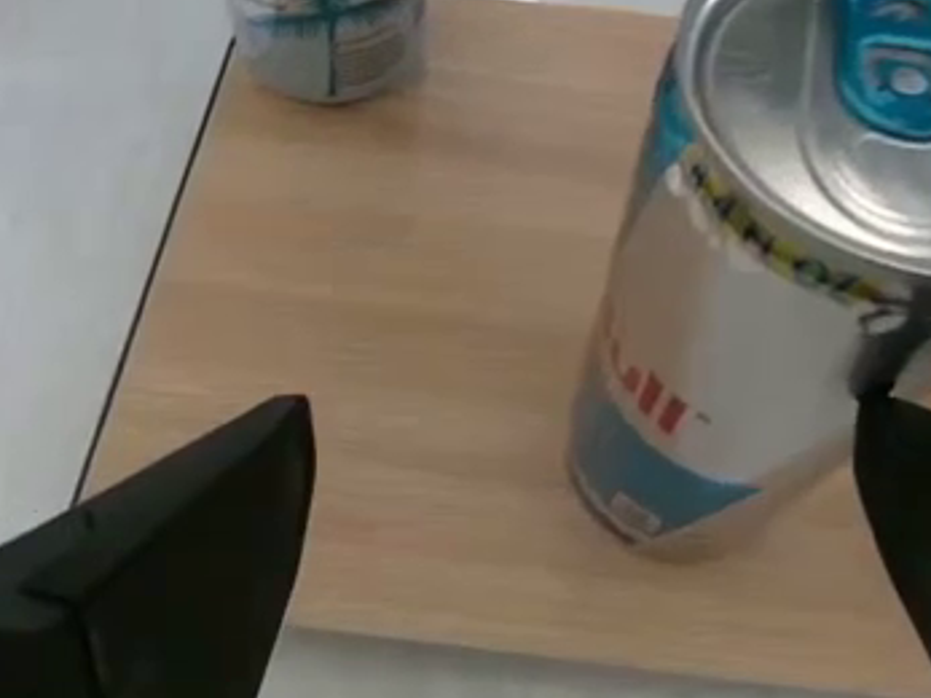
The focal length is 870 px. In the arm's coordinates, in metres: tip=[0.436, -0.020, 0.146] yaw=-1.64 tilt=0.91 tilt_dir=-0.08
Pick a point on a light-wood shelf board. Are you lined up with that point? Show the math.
Light-wood shelf board: pixel (376, 385)
Going straight down, the gripper lands at: (545, 622)
Gap right in the picture ≈ -0.043 m
Gap up in the picture ≈ 0.056 m
Picture right, in the arm's axes = (cos(yaw), sin(yaw)) = (cos(-1.64), sin(-1.64)) = (-0.069, -0.998)
Picture up, in the arm's axes = (-sin(yaw), cos(yaw)) = (0.998, -0.069)
Move = gap right * picture right + gap up * picture up = -0.043 * (-0.069, -0.998) + 0.056 * (0.998, -0.069) = (0.059, 0.039) m
New position = tip + move = (0.436, -0.020) + (0.059, 0.039) = (0.495, 0.019) m
Length of the move = sqrt(0.059^2 + 0.039^2) = 0.071 m
Lined up (within 0.02 m)? 0.071 >= 0.02, so no
